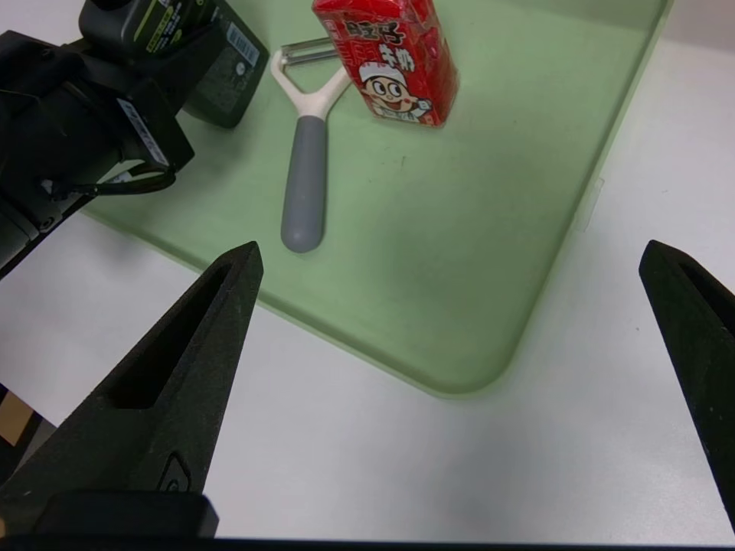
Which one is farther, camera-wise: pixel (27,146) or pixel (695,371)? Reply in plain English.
Of the pair pixel (27,146) and pixel (695,371), the one farther out is pixel (27,146).
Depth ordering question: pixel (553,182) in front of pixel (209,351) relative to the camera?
No
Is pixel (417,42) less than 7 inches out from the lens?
No
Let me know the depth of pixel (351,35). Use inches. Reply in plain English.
In camera coordinates, pixel (351,35) has a depth of 9.4 inches.
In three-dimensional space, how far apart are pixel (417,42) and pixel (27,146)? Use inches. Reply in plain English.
Going straight from pixel (417,42) to pixel (27,146) covers 7.1 inches.
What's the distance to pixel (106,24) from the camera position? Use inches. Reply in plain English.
The depth of pixel (106,24) is 10.3 inches.
